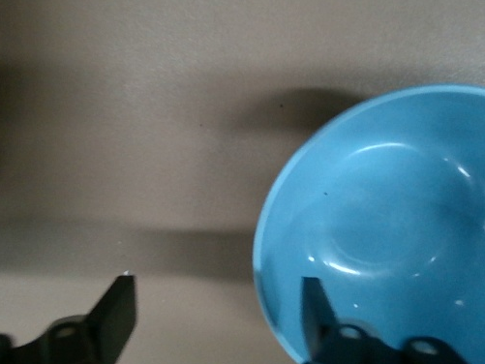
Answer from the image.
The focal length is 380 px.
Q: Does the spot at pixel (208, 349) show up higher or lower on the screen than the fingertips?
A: lower
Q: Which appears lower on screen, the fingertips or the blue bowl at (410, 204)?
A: the fingertips
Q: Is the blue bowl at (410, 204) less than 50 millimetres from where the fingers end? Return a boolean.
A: false
